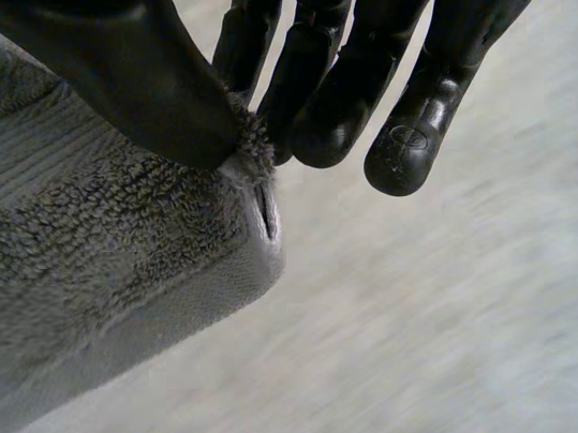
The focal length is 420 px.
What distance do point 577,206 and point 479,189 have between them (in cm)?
16.8

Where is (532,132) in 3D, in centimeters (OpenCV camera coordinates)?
(37.5, -13.0, 66.4)

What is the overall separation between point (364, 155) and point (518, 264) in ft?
0.936

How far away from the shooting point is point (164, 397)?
517 mm

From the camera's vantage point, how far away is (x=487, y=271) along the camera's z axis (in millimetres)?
633

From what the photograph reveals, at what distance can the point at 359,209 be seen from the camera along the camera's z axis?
1.936 ft

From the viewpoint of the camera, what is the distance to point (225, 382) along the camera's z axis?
1.756ft

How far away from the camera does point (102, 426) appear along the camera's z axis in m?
0.499

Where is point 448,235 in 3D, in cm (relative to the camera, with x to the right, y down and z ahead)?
(22.9, 2.7, 62.3)

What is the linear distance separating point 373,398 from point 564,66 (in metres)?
0.592

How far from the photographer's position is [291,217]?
566 mm

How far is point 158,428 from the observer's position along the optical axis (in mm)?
514

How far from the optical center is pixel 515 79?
2.178 ft

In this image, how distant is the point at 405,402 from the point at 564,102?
0.522m

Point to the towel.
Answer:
(77,254)
